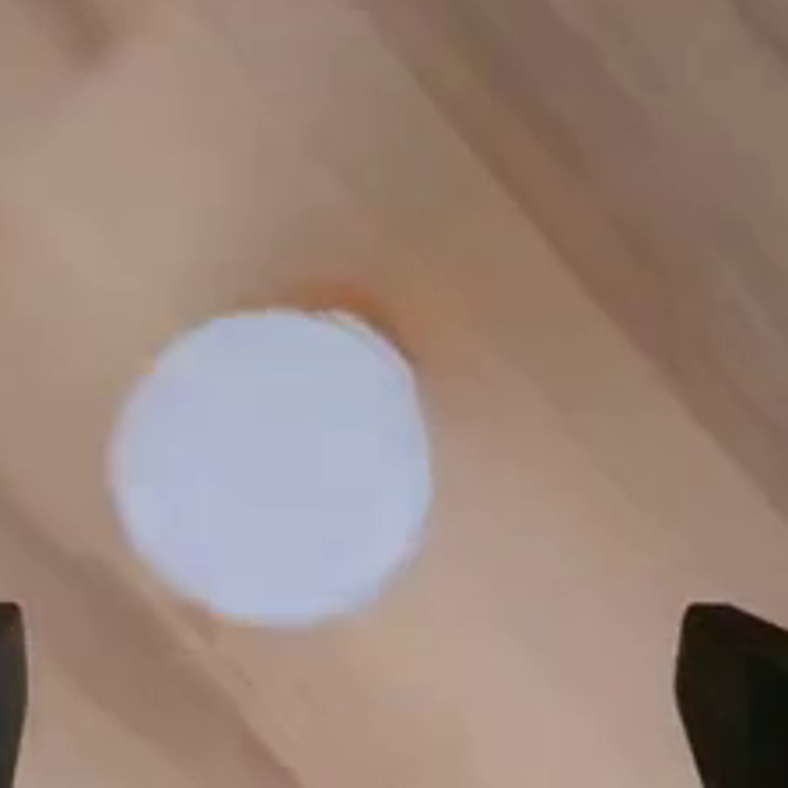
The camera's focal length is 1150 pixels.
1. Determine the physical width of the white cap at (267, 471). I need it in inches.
Roughly 1.7 inches.
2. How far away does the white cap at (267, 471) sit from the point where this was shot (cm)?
Around 15.5 centimetres.
